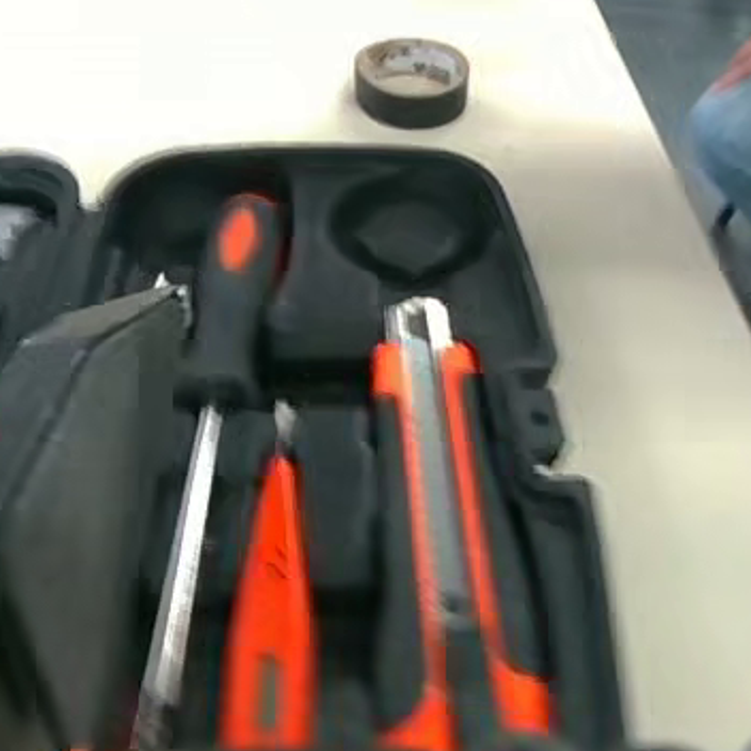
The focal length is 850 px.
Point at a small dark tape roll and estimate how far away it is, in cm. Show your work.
Pixel: (408, 80)
Edges: (355, 84), (466, 84)
Apparent size = 466 - 355 = 111 px
Physical size ≈ 5.0 cm
Depth = focal length · physical size / apparent size = 850 · 5.0 / 111 = 38.3 cm
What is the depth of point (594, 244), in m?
0.33
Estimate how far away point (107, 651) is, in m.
0.07
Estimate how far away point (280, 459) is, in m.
0.23
